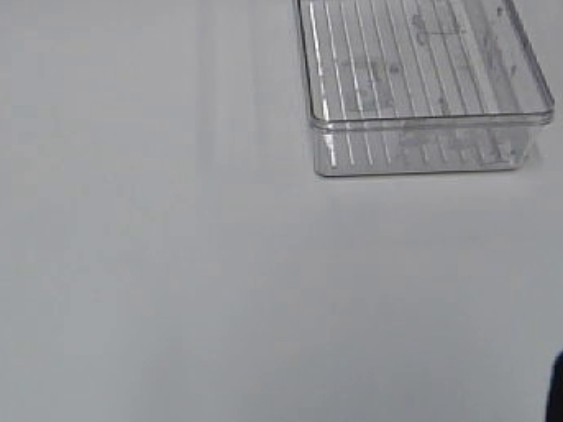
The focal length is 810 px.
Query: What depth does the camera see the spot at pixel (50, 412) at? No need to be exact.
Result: Approximately 15 inches.
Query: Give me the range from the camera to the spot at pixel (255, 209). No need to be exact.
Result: Close to 18 inches.
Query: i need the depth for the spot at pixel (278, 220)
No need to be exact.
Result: Approximately 18 inches.
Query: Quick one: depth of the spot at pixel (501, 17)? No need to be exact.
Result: 21 inches.
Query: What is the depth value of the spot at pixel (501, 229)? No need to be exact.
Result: 18 inches from the camera.
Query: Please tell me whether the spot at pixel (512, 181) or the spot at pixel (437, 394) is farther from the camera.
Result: The spot at pixel (512, 181) is farther.
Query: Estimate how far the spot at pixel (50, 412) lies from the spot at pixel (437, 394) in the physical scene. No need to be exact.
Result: Best guess: 7 inches.
